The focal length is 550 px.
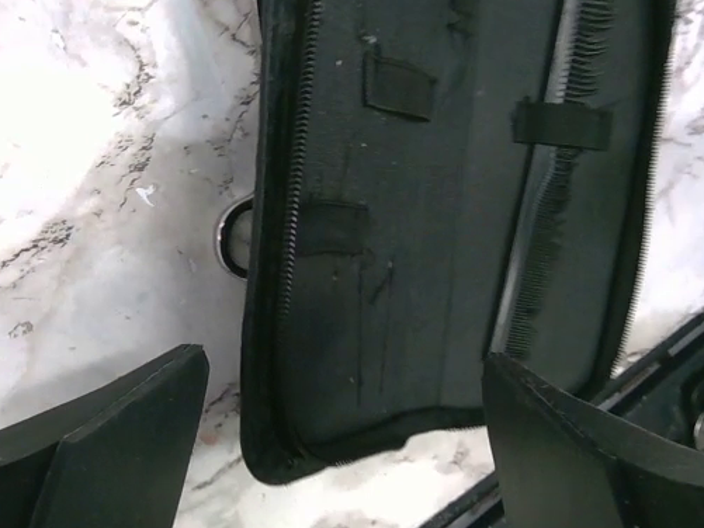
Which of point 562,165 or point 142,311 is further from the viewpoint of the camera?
point 562,165

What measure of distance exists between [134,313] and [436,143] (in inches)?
4.69

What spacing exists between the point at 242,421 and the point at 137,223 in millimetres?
68

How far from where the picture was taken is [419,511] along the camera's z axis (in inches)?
9.39

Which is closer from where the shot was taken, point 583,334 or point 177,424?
point 177,424

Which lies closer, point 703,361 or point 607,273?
point 607,273

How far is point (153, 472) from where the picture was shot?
0.368 feet

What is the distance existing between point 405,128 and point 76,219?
0.353 feet

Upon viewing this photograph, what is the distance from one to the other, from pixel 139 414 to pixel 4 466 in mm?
36

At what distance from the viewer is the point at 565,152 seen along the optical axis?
233 mm

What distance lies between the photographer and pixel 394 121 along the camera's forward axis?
0.19 meters

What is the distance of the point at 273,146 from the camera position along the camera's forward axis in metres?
0.15

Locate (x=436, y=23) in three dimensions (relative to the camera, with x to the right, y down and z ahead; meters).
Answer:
(0.029, -0.083, 0.193)

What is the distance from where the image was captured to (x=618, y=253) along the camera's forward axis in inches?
9.84

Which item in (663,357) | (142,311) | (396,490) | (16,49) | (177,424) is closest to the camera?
(177,424)

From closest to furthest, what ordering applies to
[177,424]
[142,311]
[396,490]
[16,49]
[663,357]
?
1. [177,424]
2. [16,49]
3. [142,311]
4. [396,490]
5. [663,357]

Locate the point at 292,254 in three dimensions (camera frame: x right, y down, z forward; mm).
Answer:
(-17, -2, 156)

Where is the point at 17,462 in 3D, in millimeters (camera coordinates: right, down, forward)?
(-44, 26, 71)

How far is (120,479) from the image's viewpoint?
9.7 centimetres

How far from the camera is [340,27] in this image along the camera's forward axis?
0.16 meters

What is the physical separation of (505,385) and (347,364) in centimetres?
7.6

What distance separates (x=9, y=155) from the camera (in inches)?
5.91
